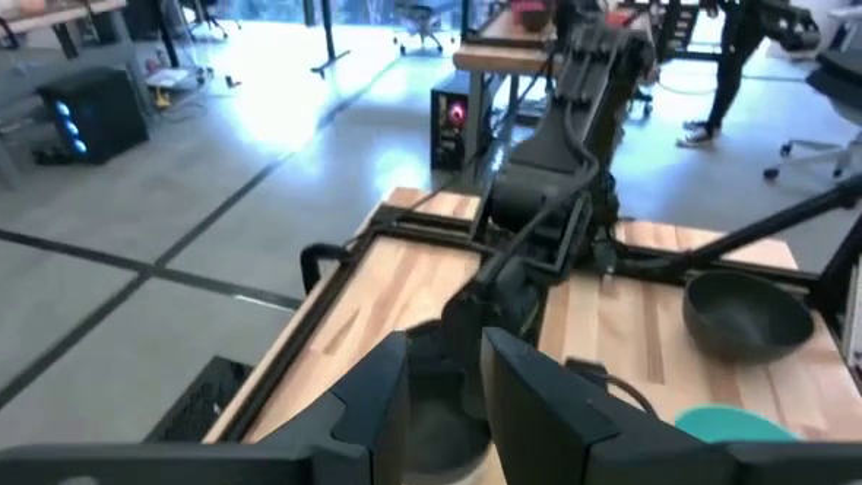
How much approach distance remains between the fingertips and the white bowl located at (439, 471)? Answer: About 26.7 centimeters.
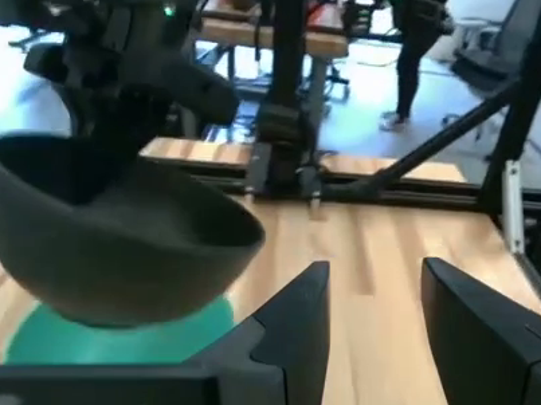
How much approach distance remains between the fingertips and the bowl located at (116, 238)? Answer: About 6.9 centimeters.
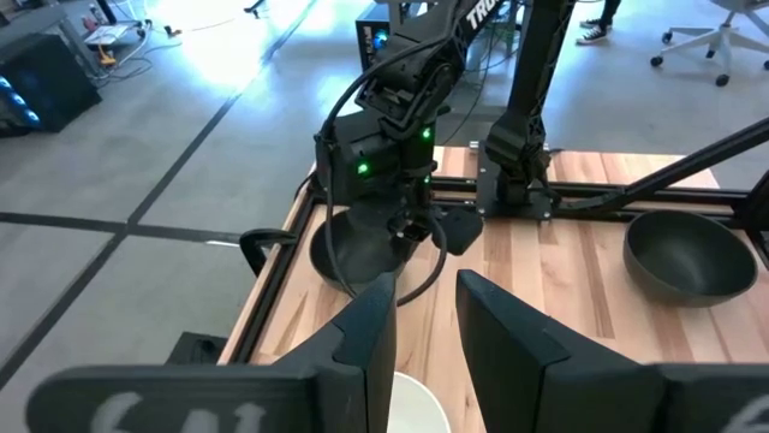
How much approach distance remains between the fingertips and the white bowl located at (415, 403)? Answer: About 23.7 centimeters.
